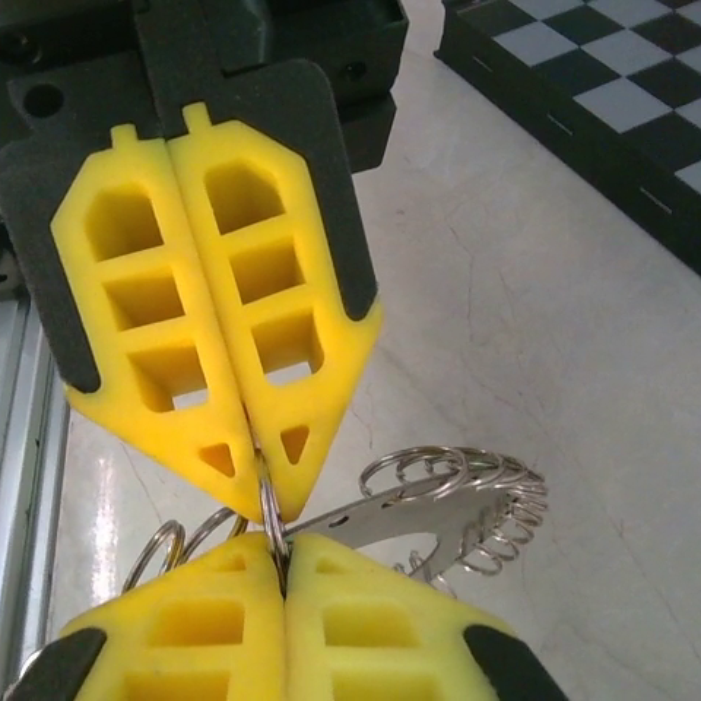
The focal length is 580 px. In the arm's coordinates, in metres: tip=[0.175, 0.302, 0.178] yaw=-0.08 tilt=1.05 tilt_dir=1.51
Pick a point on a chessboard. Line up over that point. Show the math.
Chessboard: pixel (630, 86)
Going straight down, the gripper lands at: (298, 667)
Error right in the image ~ 0.213 m
Error up in the image ~ 0.309 m
Image right, in the arm's axes = (cos(yaw), sin(yaw)) = (cos(-0.08), sin(-0.08)) = (0.997, -0.080)
Image up, in the arm's axes = (-sin(yaw), cos(yaw)) = (0.080, 0.997)
Move = error right * image right + error up * image up = 0.213 * (0.997, -0.080) + 0.309 * (0.080, 0.997) = (0.237, 0.291) m
Target = tip + move = (0.175, 0.302) + (0.237, 0.291) = (0.412, 0.593) m
Distance to move = sqrt(0.237**2 + 0.291**2) = 0.375 m
Lined up to begin with (within 0.02 m)? 0.375 >= 0.02, so no
